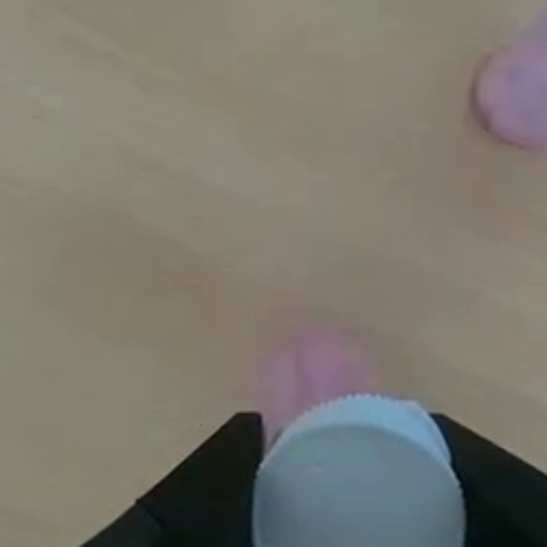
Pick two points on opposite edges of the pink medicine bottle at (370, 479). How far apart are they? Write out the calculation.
True size ≈ 2.3 cm
Edge pixels: (255, 479), (455, 479)
Size in pixels = 455 − 255 = 200 px
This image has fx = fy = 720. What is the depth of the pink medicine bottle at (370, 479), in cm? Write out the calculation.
Depth = focal length × true size ÷ size in pixels = 720 × 2.3 ÷ 200 = 8.3 cm
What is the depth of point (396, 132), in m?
0.157
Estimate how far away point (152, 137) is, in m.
0.150
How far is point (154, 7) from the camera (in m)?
0.147
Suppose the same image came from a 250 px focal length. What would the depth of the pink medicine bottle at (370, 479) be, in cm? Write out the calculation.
Depth = focal length × true size ÷ size in pixels = 250 × 2.3 ÷ 200 = 2.9 cm
